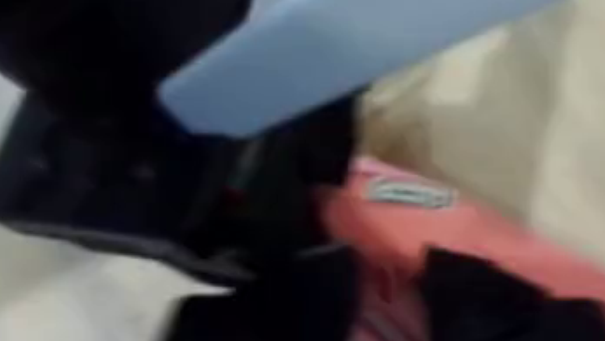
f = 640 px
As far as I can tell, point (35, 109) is 17 cm from the camera.
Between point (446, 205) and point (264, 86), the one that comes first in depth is point (264, 86).
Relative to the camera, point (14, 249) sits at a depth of 34 cm.
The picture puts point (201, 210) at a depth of 13 cm.
